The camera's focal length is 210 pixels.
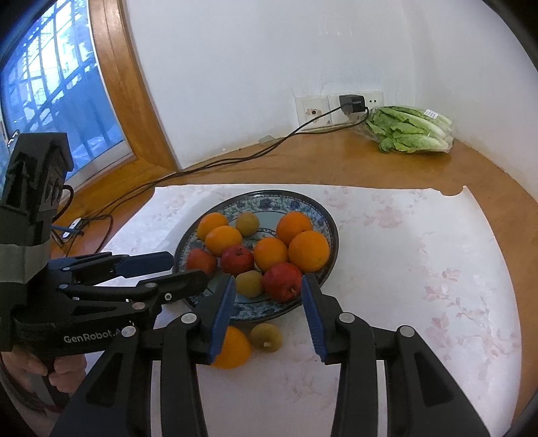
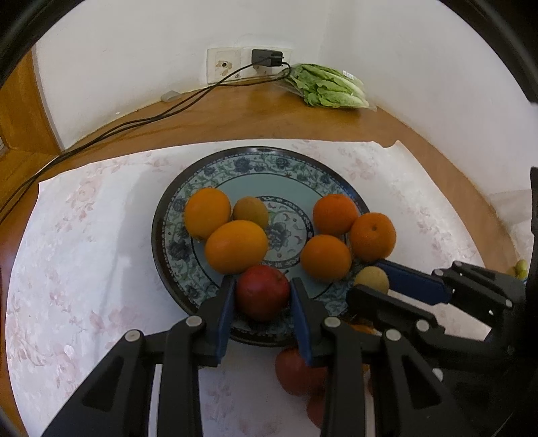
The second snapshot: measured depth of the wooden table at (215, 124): 0.268 meters
